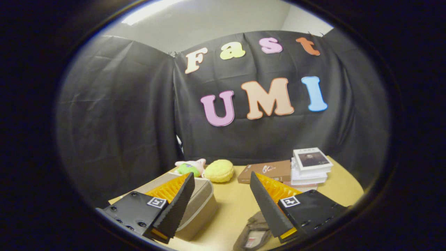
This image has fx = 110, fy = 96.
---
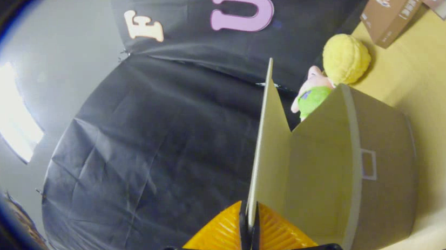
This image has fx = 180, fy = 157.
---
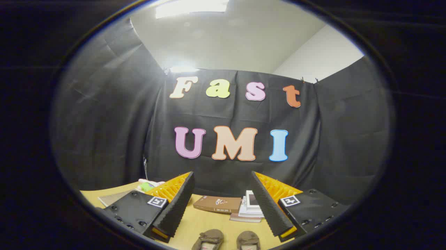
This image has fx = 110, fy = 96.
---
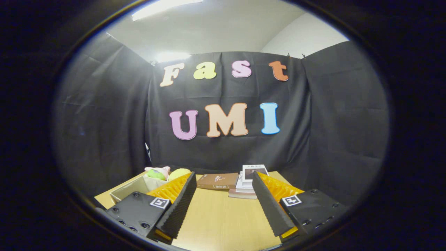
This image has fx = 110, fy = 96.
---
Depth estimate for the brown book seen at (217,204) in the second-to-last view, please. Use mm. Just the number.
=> 528
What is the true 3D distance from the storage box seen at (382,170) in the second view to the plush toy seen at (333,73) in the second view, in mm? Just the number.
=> 363
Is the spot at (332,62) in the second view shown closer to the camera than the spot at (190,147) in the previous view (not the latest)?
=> yep
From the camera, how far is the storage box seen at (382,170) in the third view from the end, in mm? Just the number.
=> 129
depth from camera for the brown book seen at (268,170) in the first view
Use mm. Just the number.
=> 509
